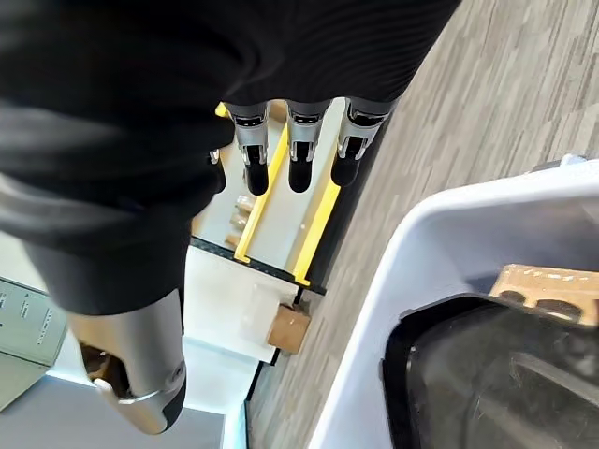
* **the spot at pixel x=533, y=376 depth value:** 7in.
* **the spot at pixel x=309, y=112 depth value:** 5in.
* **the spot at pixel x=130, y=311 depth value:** 3in.
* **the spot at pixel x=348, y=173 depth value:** 7in.
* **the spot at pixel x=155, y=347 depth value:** 3in.
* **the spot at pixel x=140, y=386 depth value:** 3in.
